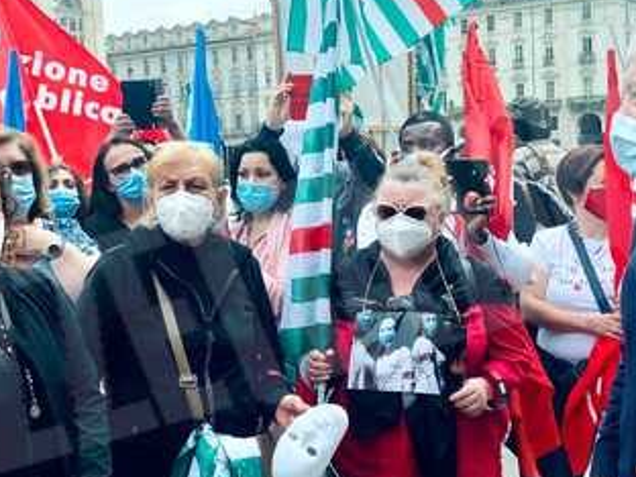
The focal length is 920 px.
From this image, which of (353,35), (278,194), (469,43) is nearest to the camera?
(353,35)

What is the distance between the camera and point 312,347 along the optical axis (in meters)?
3.24

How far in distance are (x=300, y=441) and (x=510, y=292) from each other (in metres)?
1.12

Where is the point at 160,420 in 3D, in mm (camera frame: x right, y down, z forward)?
(-515, 597, 3001)

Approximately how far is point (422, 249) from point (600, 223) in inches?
56.6

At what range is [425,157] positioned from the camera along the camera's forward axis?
3.78 m

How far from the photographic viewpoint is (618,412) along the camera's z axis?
105 inches

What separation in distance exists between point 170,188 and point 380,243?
2.61ft

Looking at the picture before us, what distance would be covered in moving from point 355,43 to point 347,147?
222cm

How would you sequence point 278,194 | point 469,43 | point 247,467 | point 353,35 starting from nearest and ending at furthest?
point 247,467 → point 353,35 → point 278,194 → point 469,43

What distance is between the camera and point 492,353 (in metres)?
3.34

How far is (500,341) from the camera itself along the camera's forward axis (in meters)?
3.35

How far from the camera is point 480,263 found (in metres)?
3.51

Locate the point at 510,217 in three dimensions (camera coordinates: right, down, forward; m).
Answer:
(1.05, -0.12, 5.02)

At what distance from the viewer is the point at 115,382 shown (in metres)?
3.06

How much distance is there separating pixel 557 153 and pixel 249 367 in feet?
23.0

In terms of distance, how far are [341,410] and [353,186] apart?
2.60m

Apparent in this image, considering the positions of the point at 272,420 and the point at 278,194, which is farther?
the point at 278,194

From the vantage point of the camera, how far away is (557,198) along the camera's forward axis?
5263 millimetres

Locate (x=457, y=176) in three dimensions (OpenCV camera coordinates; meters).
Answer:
(0.67, -0.30, 4.40)

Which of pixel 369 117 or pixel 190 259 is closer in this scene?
pixel 190 259

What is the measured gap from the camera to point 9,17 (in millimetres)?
5689
